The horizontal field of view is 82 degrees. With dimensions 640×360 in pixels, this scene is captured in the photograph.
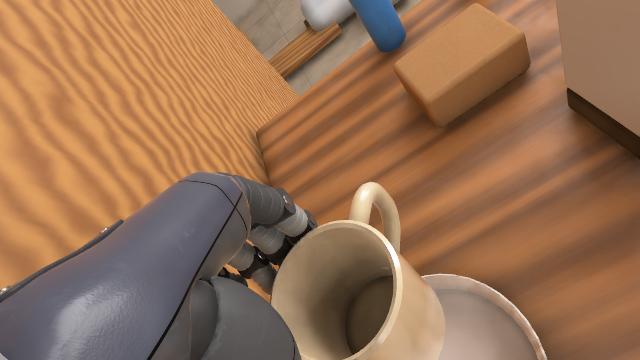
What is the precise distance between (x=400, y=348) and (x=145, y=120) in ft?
1.246

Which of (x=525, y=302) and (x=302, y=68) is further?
(x=302, y=68)

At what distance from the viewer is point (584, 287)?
314 millimetres

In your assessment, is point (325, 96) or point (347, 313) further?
point (325, 96)

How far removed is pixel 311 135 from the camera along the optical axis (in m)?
0.611

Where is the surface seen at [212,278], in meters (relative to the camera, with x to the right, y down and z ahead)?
(-0.030, 0.027, 0.102)

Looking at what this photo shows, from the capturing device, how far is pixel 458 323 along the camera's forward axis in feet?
1.149

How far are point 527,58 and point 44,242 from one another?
495 millimetres

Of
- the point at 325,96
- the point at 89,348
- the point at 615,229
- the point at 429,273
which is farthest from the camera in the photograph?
the point at 325,96

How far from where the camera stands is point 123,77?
1.437 feet

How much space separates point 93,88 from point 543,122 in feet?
1.567

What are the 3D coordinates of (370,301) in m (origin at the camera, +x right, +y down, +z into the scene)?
(0.032, 0.077, 0.233)

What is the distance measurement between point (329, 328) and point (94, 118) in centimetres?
29.6

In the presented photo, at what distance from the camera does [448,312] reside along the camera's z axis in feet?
1.180

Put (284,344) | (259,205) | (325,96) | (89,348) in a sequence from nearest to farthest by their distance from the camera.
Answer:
(89,348) < (284,344) < (259,205) < (325,96)

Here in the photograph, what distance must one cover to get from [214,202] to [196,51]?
2.254 ft

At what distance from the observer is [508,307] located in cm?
31.3

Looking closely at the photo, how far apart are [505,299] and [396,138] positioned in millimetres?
258

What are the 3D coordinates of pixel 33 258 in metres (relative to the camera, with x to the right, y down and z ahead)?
(-0.176, 0.048, 0.226)

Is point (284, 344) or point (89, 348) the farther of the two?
point (284, 344)

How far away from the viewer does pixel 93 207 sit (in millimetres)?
288

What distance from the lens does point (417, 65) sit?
466 mm

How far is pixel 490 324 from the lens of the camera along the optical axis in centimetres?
33.5
